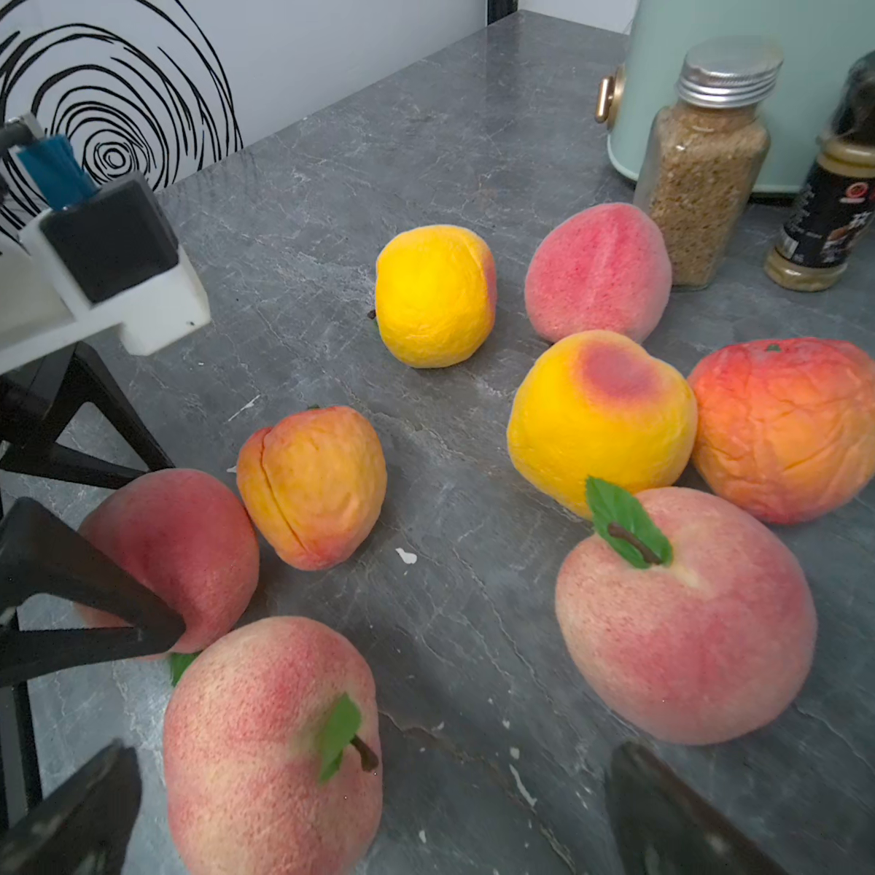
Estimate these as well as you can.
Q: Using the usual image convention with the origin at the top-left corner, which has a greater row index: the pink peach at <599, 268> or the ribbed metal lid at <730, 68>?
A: the pink peach
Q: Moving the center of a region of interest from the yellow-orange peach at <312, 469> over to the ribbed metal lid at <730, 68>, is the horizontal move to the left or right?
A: right
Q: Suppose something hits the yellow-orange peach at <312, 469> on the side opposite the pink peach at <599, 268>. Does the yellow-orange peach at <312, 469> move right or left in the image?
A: right
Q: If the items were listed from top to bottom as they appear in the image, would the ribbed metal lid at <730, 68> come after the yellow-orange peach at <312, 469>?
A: no
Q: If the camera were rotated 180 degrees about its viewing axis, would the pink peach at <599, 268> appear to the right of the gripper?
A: no
